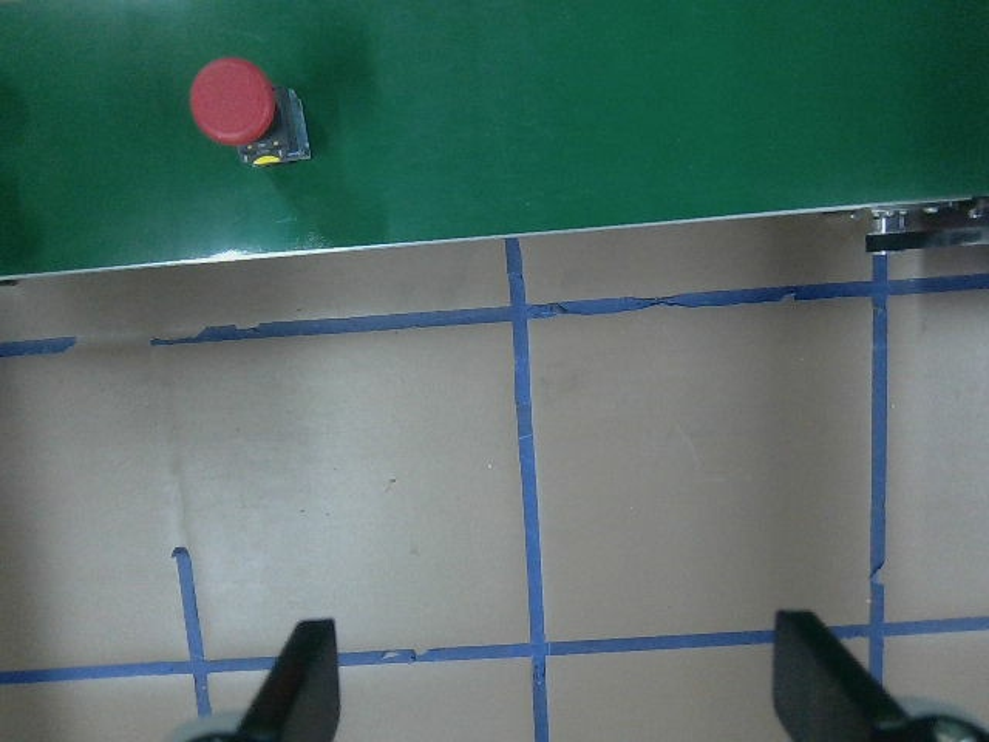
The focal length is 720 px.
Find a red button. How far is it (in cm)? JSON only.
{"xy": [232, 96], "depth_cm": 34.1}
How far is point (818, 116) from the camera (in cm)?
38.8
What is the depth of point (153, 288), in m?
0.482
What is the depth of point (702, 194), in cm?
39.4
